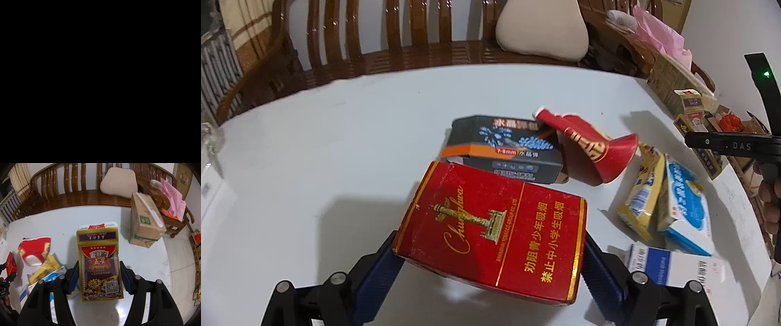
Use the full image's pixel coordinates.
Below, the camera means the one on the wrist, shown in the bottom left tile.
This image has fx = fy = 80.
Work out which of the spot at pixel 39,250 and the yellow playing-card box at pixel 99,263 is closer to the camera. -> yellow playing-card box at pixel 99,263
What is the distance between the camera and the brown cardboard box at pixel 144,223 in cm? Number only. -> 10.3
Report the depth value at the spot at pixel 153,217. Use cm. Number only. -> 10.5
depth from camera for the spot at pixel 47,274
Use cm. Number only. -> 11.6
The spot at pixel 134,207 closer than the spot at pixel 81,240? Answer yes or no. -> no
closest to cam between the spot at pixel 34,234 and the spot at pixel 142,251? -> spot at pixel 142,251
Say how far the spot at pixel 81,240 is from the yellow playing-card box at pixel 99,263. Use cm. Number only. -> 4.0
